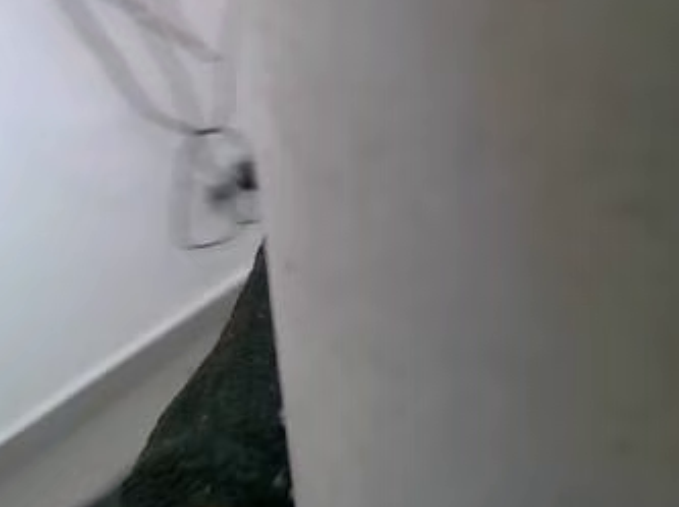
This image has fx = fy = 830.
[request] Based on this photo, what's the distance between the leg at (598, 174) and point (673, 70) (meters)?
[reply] Around 0.007 meters, point to point.
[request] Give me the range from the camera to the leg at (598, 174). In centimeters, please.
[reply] 4.5 centimeters or so.
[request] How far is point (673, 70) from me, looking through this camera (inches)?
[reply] Looks like 1.6 inches.
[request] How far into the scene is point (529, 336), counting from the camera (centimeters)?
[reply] Around 5.1 centimeters.
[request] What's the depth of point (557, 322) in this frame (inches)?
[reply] About 2.0 inches from the camera.
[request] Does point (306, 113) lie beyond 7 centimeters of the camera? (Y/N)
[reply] N
